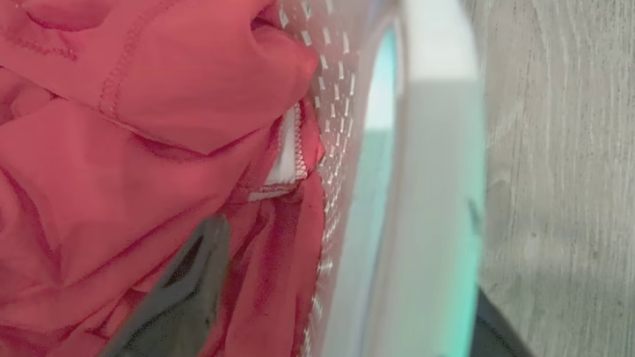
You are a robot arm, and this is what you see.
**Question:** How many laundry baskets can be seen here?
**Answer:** Just one

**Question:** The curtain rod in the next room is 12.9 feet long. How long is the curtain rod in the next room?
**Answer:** 12.9 feet

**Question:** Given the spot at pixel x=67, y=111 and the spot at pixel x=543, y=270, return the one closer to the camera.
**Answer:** spot at pixel x=67, y=111

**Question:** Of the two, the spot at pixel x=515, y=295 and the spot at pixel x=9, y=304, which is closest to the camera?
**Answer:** spot at pixel x=9, y=304

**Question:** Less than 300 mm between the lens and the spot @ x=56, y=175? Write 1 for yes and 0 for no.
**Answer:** 1

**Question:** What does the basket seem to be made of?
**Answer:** It seems to be made of plastic.

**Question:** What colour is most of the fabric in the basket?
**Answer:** Most of the fabric is a pinkish red.

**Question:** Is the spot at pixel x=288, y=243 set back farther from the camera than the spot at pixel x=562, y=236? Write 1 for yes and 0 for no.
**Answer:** 0

